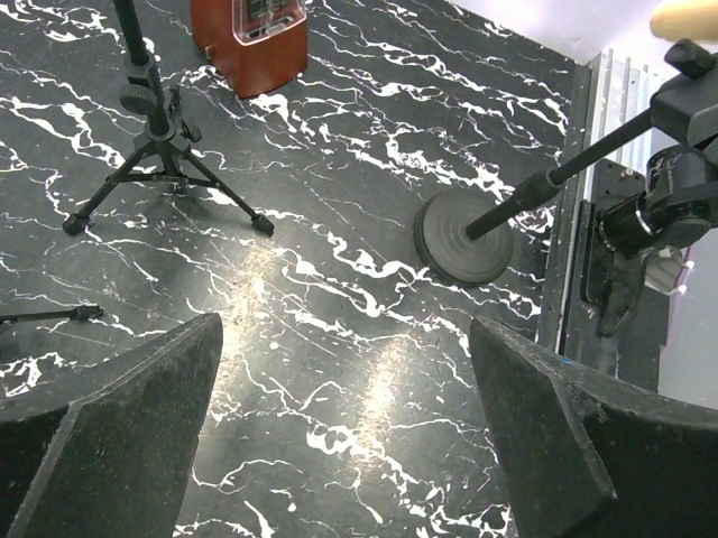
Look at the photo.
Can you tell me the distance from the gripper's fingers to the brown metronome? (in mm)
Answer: about 371 mm
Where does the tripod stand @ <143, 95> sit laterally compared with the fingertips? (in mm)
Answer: left 128 mm
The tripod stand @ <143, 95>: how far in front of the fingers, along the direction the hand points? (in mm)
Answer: about 176 mm
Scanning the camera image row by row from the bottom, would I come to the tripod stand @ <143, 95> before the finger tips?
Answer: no
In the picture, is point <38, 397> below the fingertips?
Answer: yes
